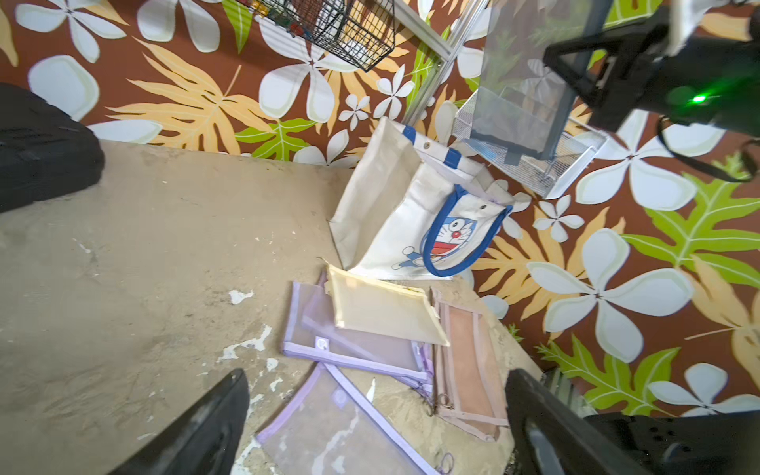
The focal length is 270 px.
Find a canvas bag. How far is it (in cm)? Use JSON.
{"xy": [418, 192], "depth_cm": 41.4}
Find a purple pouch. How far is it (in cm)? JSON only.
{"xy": [328, 434], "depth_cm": 30.2}
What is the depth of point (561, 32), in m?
0.281
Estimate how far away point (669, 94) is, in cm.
22.5
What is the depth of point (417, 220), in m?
0.448
